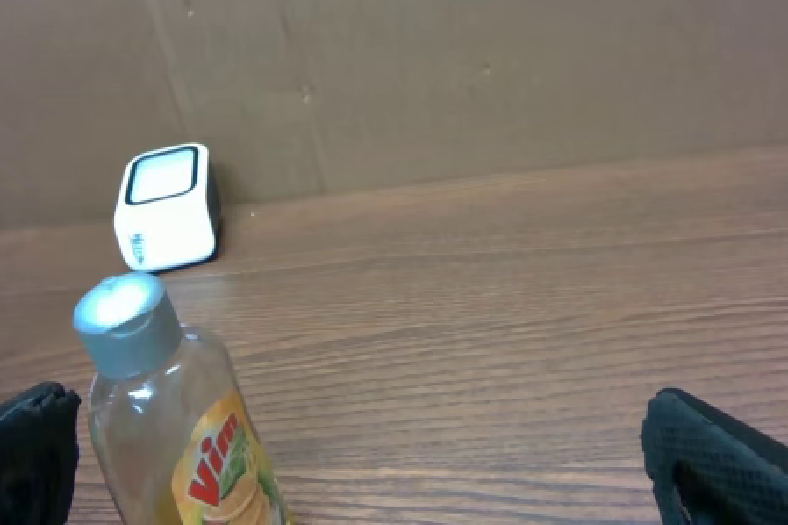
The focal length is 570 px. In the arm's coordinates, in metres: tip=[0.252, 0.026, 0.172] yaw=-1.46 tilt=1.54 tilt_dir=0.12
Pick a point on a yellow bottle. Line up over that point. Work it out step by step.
Yellow bottle: at (176, 409)
Where the gripper would land: below the image
Offset right in the image ≈ -0.082 m
Offset up in the image ≈ 0.077 m
Image right, in the arm's axes = (cos(yaw), sin(yaw)) = (cos(-1.46), sin(-1.46)) = (0.111, -0.994)
Image up, in the arm's axes = (-sin(yaw), cos(yaw)) = (0.994, 0.111)
Move = offset right × image right + offset up × image up = -0.082 × (0.111, -0.994) + 0.077 × (0.994, 0.111) = (0.067, 0.090) m
New position = tip + move = (0.252, 0.026) + (0.067, 0.090) = (0.319, 0.116) m
Distance to move = √(0.067² + 0.090²) = 0.112 m
Lined up to begin with (within 0.02 m)? 0.112 ≥ 0.02, so no
